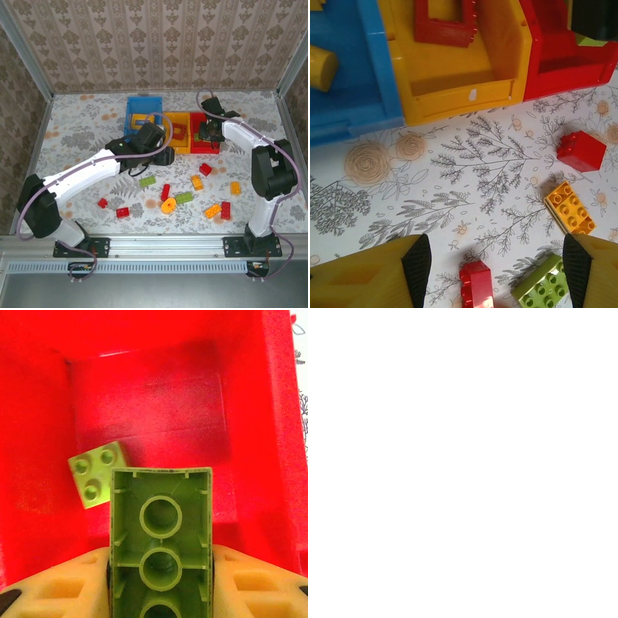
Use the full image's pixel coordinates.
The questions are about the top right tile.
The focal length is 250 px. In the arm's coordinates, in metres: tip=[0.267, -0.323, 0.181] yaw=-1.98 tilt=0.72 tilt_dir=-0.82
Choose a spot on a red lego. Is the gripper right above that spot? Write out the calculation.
Red lego: at (477, 281)
Spot straight below the gripper: (440, 219)
Gap right in the image ≈ 0.029 m
Gap up in the image ≈ -0.053 m
Image right, in the arm's axes = (cos(yaw), sin(yaw)) = (cos(-1.98), sin(-1.98)) = (-0.398, -0.917)
Image up, in the arm's axes = (-sin(yaw), cos(yaw)) = (0.917, -0.398)
Move = gap right × image right + gap up × image up = 0.029 × (-0.398, -0.917) + (-0.053) × (0.917, -0.398) = (-0.060, -0.005) m
New position = tip + move = (0.267, -0.323) + (-0.060, -0.005) = (0.207, -0.328) m
Distance to move = √((-0.060)² + (-0.005)²) = 0.060 m
Lined up (within 0.02 m)? 0.060 ≥ 0.02, so no
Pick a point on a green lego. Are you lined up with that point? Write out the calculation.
Green lego: at (543, 288)
Spot straight below the gripper: (440, 219)
Gap right in the image ≈ 0.100 m
Gap up in the image ≈ -0.069 m
Image right, in the arm's axes = (cos(yaw), sin(yaw)) = (cos(-1.98), sin(-1.98)) = (-0.398, -0.917)
Image up, in the arm's axes = (-sin(yaw), cos(yaw)) = (0.917, -0.398)
Move = gap right × image right + gap up × image up = 0.100 × (-0.398, -0.917) + (-0.069) × (0.917, -0.398) = (-0.103, -0.064) m
New position = tip + move = (0.267, -0.323) + (-0.103, -0.064) = (0.164, -0.387) m
Distance to move = √((-0.103)² + (-0.064)²) = 0.121 m
Lined up (within 0.02 m)? 0.121 ≥ 0.02, so no
